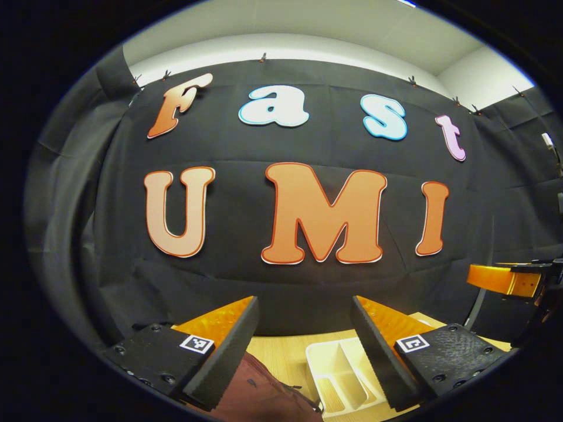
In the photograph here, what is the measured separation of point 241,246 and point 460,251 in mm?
1005

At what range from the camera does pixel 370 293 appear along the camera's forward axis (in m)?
0.555

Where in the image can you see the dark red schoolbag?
(256, 390)

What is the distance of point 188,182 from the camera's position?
1.854 feet

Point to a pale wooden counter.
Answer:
[285,354]

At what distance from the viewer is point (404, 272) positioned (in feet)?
1.888

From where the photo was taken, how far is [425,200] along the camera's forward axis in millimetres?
603

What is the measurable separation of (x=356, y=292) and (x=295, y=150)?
23.02 inches

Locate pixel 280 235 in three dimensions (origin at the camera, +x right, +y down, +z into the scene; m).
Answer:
(-0.005, 0.080, 0.540)

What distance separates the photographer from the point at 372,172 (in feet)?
1.919

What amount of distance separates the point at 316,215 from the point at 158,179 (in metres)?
0.582

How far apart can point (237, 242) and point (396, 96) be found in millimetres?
1034

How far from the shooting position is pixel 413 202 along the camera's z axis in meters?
0.598

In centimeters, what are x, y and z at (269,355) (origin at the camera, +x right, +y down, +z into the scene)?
(-6.3, 57.7, 47.5)

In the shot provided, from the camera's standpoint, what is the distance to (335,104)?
2.015 ft

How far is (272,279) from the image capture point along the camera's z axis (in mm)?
544
